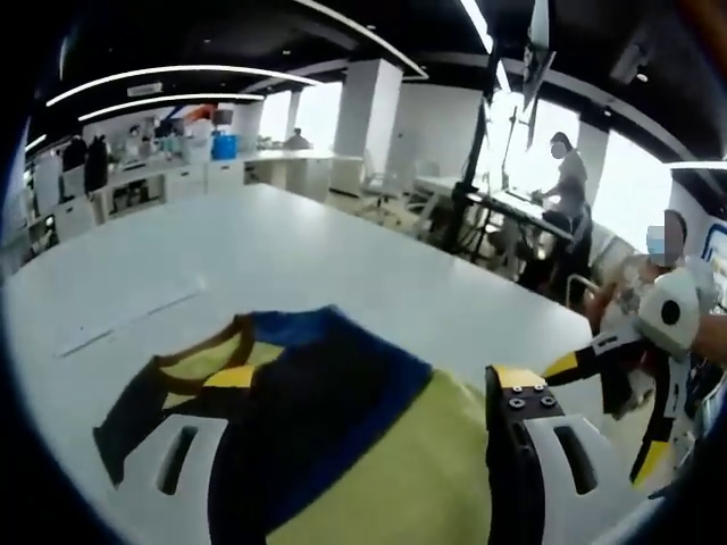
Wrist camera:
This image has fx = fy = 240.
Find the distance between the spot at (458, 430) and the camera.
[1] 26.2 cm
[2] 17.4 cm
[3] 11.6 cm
2

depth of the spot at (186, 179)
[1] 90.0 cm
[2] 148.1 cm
2

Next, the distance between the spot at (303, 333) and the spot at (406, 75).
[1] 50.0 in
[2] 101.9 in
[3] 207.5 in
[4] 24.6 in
3

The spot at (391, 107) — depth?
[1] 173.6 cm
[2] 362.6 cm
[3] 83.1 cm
2

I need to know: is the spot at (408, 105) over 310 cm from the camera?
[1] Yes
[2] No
1

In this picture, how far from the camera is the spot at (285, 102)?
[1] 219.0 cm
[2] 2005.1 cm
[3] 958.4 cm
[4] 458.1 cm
4

